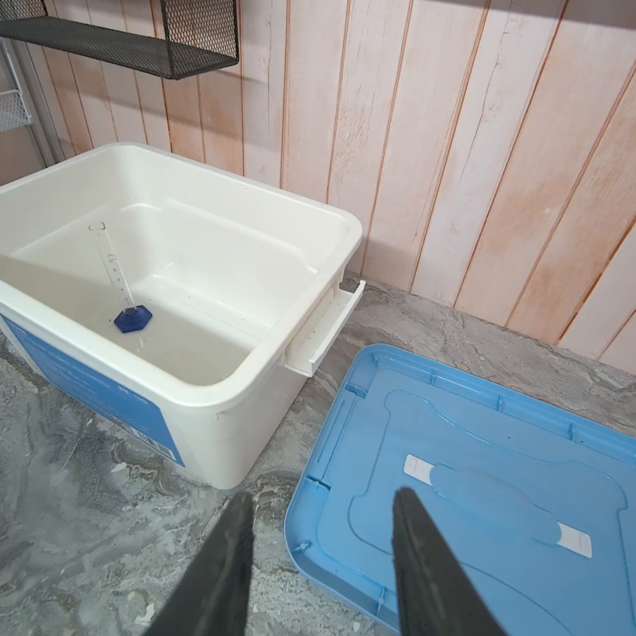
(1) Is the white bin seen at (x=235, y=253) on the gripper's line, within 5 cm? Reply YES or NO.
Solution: NO.
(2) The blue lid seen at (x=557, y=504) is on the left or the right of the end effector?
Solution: right
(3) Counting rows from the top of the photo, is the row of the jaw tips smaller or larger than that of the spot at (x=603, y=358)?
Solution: Larger.
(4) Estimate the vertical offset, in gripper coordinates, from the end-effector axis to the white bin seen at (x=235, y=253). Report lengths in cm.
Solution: 8.2 down
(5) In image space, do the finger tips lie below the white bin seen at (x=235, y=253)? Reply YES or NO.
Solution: YES.
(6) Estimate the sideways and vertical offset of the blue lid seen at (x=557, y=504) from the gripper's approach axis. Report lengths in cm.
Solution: 22.2 right and 23.9 down
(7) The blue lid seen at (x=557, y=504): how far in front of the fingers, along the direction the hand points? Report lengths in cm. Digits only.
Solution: 17.1
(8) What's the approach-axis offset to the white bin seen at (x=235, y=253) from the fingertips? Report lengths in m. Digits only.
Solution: 0.367
